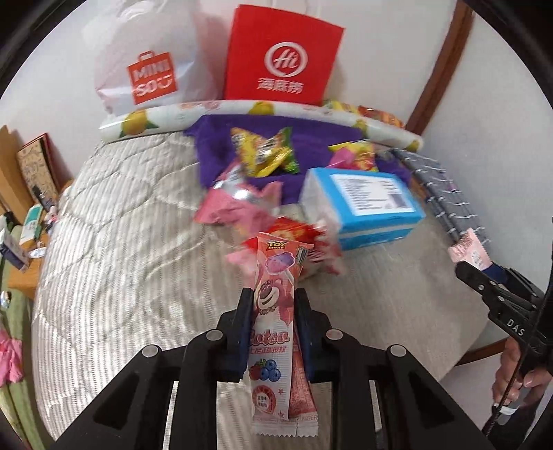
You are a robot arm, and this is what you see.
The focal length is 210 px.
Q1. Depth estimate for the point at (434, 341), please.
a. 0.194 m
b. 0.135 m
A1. a

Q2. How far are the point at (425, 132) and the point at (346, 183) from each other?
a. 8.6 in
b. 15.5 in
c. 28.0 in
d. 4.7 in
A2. c

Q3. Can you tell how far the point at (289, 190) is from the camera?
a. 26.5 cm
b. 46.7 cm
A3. a

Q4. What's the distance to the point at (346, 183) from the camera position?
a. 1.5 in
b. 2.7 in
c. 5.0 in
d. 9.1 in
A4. d

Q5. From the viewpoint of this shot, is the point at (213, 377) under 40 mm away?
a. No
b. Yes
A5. a

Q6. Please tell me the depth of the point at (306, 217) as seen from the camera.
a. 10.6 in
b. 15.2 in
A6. a

